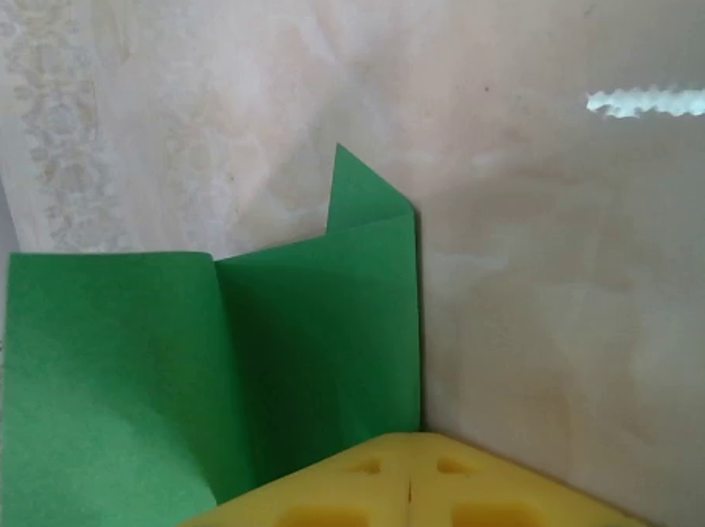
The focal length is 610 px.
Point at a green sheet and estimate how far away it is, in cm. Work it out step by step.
Pixel: (176, 381)
Edge pixels: (1, 447), (418, 308)
Size in pixels = sqrt((418 - 1)^2 + (447 - 308)^2) = 440 px
True size ≈ 6.0 cm
Distance = focal length * true size / size in pixels = 610 * 6.0 / 440 = 8.3 cm
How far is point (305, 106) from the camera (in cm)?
9.9
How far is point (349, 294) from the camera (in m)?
0.097
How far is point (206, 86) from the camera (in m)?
0.130
